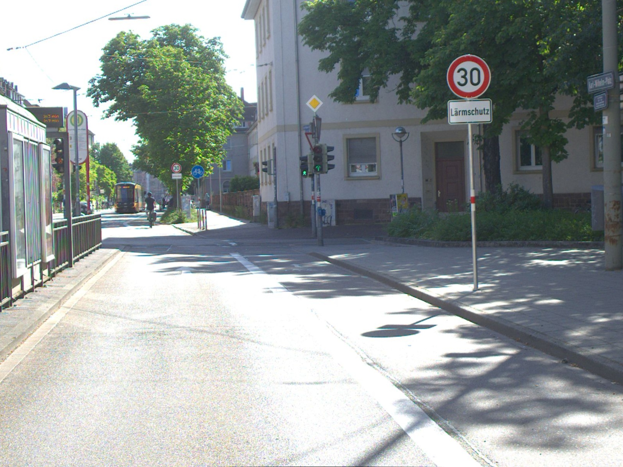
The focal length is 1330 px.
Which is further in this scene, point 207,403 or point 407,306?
point 407,306

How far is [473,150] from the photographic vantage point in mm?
52039

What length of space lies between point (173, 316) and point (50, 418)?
705 centimetres

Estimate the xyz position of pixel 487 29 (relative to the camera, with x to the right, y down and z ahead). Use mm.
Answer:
(4295, -4958, 32569)

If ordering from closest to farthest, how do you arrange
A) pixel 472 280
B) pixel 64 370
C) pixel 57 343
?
pixel 64 370 < pixel 57 343 < pixel 472 280

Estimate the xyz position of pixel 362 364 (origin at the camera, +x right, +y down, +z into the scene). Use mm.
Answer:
(439, 1128, 11546)

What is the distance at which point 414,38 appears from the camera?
46.1 metres

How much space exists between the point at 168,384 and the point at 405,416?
91.4 inches

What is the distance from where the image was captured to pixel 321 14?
4654cm

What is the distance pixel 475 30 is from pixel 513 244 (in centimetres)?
815

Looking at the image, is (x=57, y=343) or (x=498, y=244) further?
(x=498, y=244)

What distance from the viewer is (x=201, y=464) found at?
290 inches

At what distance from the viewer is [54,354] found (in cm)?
1255

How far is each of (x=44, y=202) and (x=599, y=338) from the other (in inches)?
405

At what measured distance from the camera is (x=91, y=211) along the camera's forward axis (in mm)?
31350

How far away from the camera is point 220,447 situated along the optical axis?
789 centimetres

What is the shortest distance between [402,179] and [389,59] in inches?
344

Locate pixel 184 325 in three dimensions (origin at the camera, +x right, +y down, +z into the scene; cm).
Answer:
(-144, 104, 1509)

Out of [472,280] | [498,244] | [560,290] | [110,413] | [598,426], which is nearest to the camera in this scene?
[598,426]

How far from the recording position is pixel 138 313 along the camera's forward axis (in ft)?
55.0

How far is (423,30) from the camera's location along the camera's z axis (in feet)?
151

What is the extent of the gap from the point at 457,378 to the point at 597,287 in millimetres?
7468

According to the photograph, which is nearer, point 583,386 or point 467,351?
point 583,386
